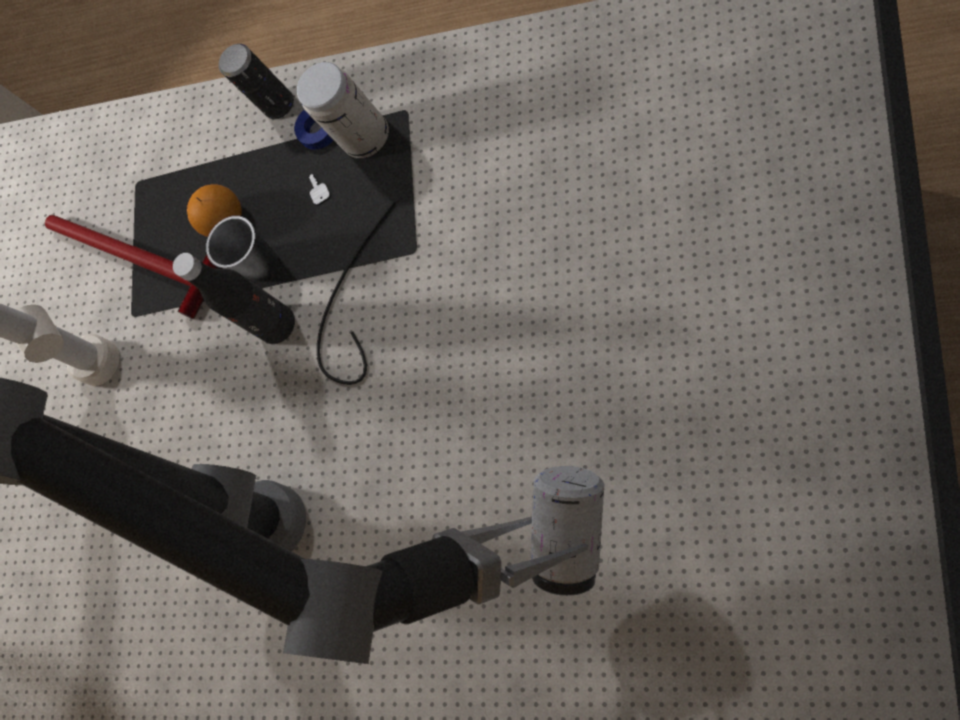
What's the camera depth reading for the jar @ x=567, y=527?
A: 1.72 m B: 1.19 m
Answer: B
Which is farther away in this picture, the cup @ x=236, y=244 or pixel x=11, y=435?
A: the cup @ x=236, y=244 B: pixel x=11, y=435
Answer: A
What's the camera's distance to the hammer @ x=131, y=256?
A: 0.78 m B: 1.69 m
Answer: B
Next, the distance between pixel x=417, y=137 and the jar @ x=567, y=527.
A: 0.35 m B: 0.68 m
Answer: B
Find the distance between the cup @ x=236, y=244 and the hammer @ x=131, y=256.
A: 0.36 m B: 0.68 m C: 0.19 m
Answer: C
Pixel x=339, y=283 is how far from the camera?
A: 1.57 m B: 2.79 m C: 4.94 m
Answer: A
